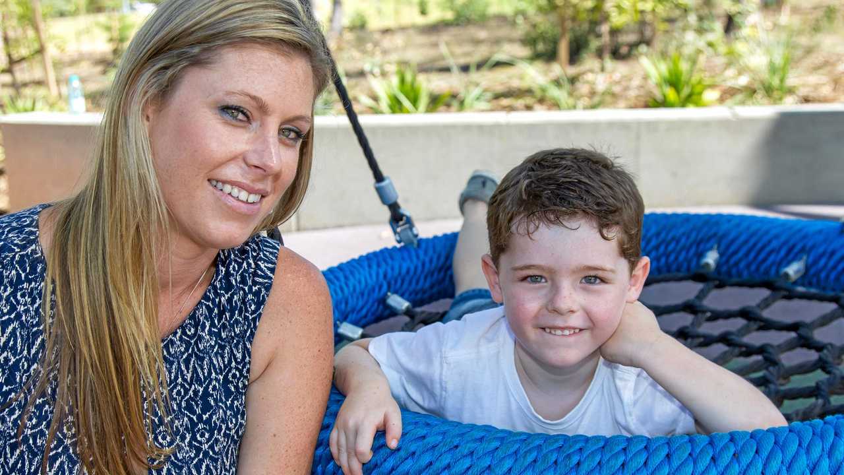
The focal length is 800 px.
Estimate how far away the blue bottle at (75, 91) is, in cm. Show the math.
Edges: (73, 74), (78, 113)
True size ≈ 21.3 cm
Size in the image = √((78 − 73)² + (113 − 74)²) = 39 px
Depth = focal length × true size ÷ size in the image = 800 × 21.3 ÷ 39 = 436.9 cm
